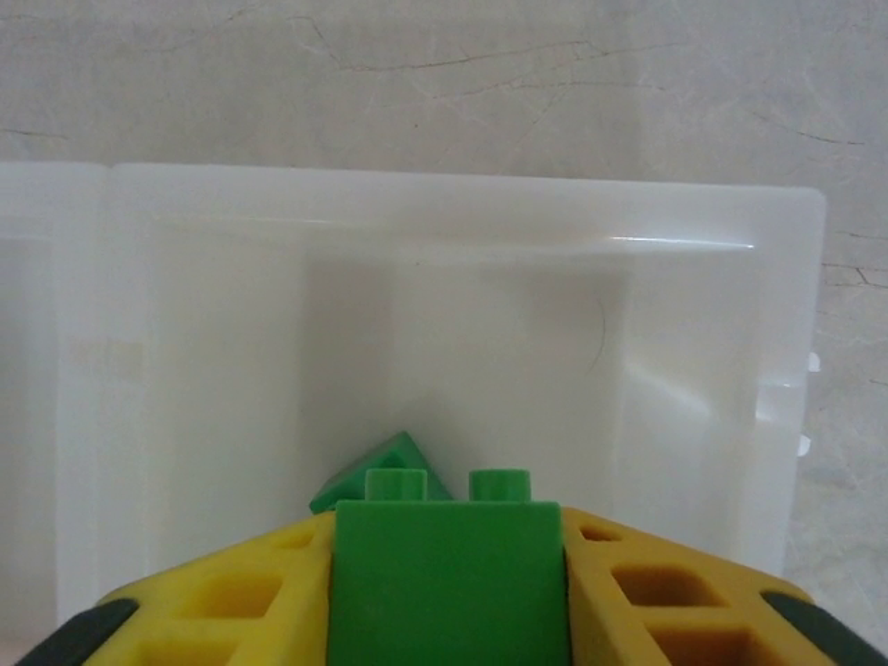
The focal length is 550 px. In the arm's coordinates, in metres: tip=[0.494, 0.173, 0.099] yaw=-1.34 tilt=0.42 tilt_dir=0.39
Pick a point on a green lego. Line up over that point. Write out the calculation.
Green lego: at (441, 583)
Spot straight below the gripper: (446, 540)
Error right in the image ≈ 0.001 m
Error up in the image ≈ 0.003 m
Image right, in the arm's axes = (cos(yaw), sin(yaw)) = (cos(-1.34), sin(-1.34)) = (0.229, -0.973)
Image up, in the arm's axes = (-sin(yaw), cos(yaw)) = (0.973, 0.229)
Move = error right × image right + error up × image up = 0.001 × (0.229, -0.973) + 0.003 × (0.973, 0.229) = (0.003, 0.000) m
Target = tip + move = (0.494, 0.173) + (0.003, 0.000) = (0.497, 0.173) m
Distance to move = √(0.003² + 0.000²) = 0.003 m
Lined up before moving (within 0.02 m)? 0.003 < 0.02, so yes
